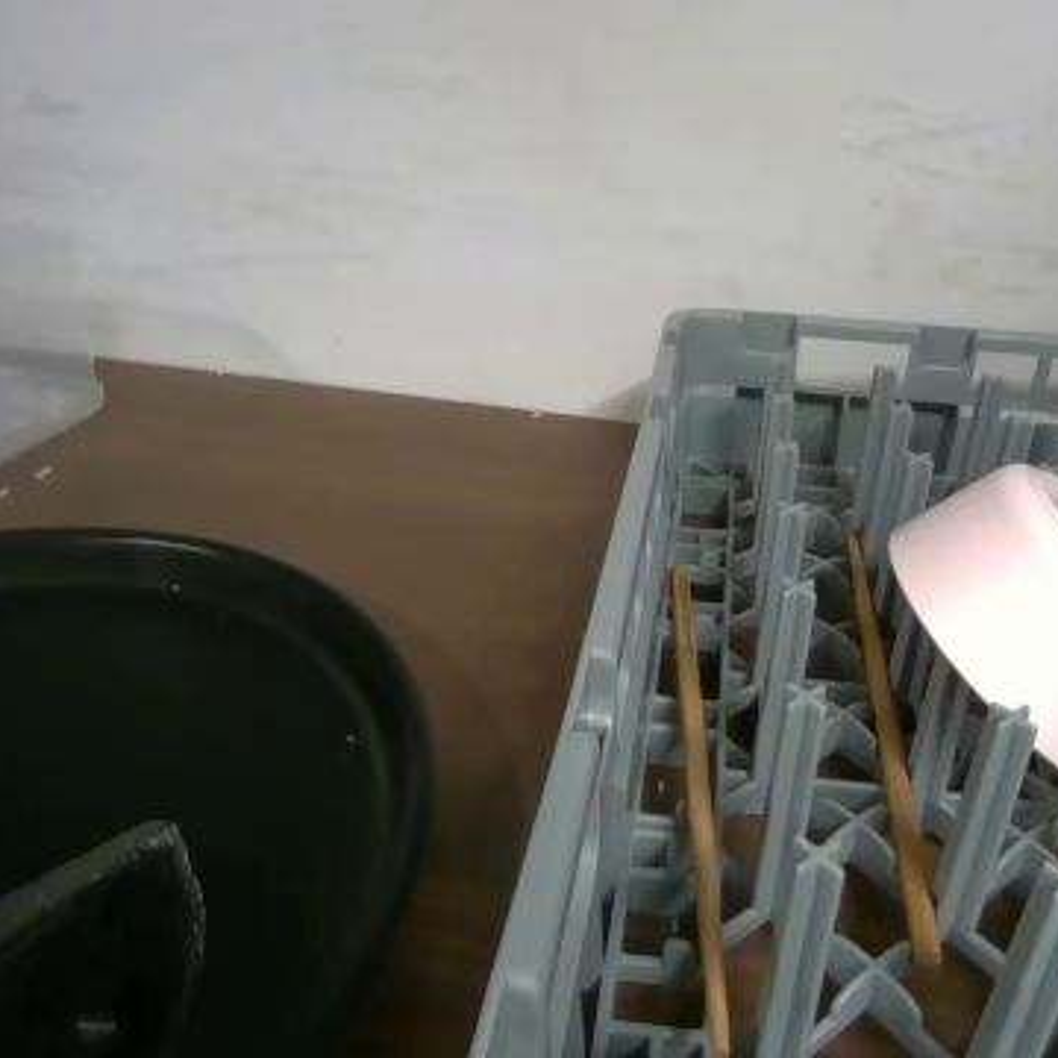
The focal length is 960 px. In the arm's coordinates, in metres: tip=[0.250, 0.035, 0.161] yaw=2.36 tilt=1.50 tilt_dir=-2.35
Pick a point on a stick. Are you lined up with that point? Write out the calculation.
Stick: pixel (924, 927)
Where the gripper would land if lowered vertically: below the image
Error right in the image ~ 0.087 m
Error up in the image ~ 0.122 m
Image right, in the arm's axes = (cos(yaw), sin(yaw)) = (cos(2.36), sin(2.36)) = (-0.710, 0.704)
Image up, in the arm's axes = (-sin(yaw), cos(yaw)) = (-0.704, -0.710)
Move = error right * image right + error up * image up = 0.087 * (-0.710, 0.704) + 0.122 * (-0.704, -0.710) = (-0.148, -0.025) m
Goal = tip + move = (0.250, 0.035) + (-0.148, -0.025) = (0.102, 0.010) m
Length of the move = sqrt((-0.148)**2 + (-0.025)**2) = 0.150 m
Lined up (within 0.02 m)? 0.150 >= 0.02, so no
